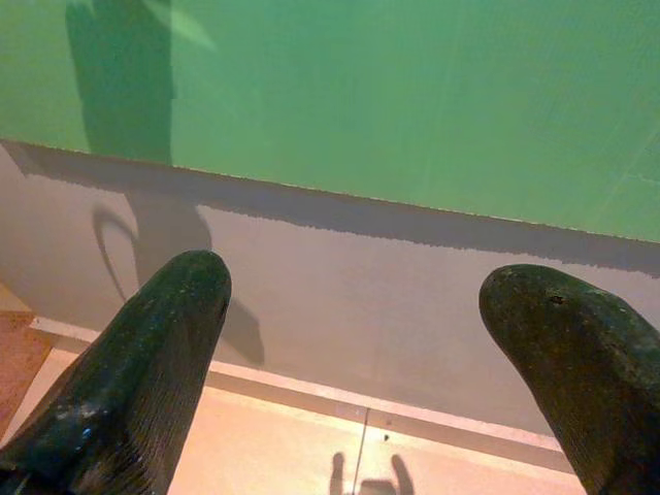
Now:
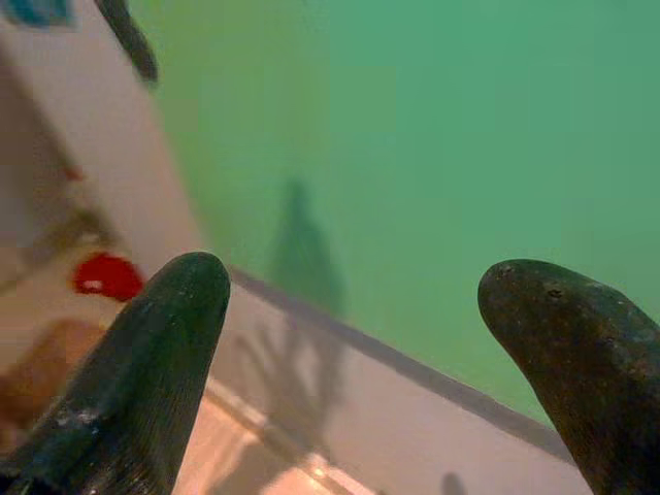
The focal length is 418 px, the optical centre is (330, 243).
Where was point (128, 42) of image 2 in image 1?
out of view
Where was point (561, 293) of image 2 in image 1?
on the gripper
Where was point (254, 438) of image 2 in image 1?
hidden
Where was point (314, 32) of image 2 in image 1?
out of view
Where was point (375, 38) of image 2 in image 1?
out of view
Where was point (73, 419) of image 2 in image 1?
on the gripper
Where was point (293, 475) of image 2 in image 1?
hidden
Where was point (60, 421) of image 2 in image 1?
on the gripper
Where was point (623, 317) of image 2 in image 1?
on the gripper
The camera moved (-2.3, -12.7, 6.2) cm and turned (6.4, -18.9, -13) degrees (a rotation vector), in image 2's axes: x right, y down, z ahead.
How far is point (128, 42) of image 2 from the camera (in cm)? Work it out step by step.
Match in image 1: out of view, so can't triangulate
Depth ~ 30.2 cm
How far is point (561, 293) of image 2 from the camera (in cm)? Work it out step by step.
Match in image 1: it moves with the camera, so can't triangulate
Depth ~ 7.6 cm
